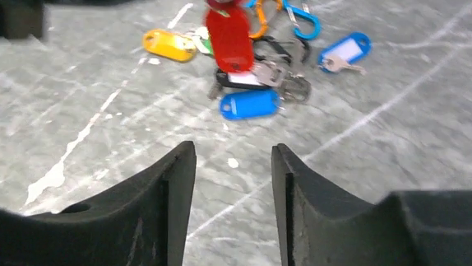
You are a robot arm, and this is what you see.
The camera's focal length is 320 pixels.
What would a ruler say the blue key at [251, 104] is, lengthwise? 50 millimeters
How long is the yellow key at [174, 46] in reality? 50 millimeters
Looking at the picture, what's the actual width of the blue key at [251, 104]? 22 millimeters
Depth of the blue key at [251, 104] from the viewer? 260 millimeters
